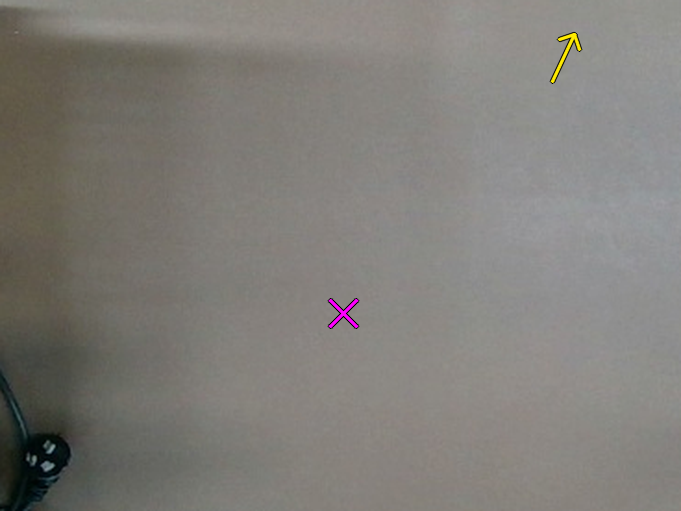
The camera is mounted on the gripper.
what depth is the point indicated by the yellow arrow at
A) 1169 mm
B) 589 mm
B
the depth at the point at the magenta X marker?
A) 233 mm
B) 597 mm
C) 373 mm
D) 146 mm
B
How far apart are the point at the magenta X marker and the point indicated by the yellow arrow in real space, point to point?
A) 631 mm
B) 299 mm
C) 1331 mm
B
